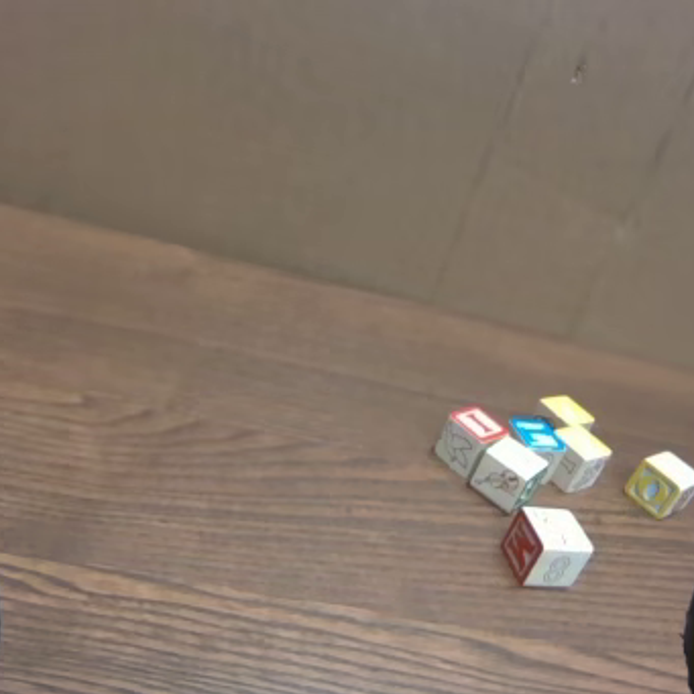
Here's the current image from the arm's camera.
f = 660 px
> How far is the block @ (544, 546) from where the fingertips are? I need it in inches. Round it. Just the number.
11
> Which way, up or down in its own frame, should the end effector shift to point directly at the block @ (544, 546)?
down
